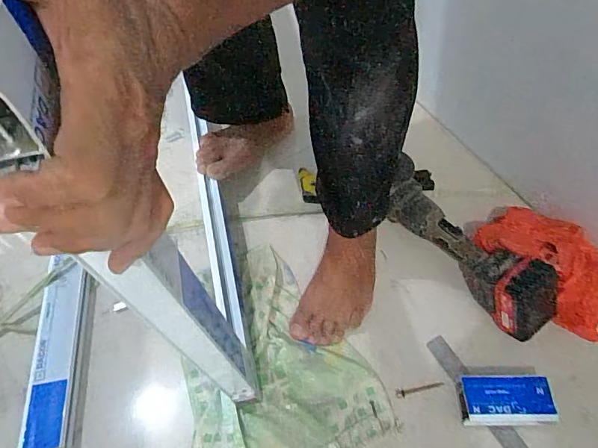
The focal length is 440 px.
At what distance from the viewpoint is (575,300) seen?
25.09 inches

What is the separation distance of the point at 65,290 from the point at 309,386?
432mm

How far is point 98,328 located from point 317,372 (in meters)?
0.374

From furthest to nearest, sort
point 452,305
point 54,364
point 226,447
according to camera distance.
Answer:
point 452,305, point 54,364, point 226,447

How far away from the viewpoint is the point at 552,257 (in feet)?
2.210

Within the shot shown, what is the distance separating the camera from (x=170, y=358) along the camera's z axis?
69.1cm

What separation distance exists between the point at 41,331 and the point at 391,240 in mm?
596

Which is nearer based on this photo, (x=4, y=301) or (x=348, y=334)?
(x=348, y=334)

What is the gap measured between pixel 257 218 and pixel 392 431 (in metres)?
0.434

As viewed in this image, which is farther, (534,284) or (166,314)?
(166,314)

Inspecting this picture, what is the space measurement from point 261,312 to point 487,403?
1.136 feet

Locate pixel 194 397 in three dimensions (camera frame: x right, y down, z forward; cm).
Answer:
(-15.4, 25.7, 65.2)

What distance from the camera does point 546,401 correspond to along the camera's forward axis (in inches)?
22.92

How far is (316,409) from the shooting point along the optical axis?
24.59 inches

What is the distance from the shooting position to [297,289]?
74.4 centimetres

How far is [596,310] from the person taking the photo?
1.993ft

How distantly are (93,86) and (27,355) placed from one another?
0.676m

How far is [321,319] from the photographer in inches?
26.92

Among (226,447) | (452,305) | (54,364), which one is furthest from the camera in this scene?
(452,305)

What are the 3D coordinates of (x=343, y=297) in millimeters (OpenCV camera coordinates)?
(70, 116, 697)

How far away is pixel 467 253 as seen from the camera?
0.686 meters

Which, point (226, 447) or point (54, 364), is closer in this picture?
point (226, 447)

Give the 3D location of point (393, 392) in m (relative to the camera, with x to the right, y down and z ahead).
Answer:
(0.138, 0.245, 0.642)
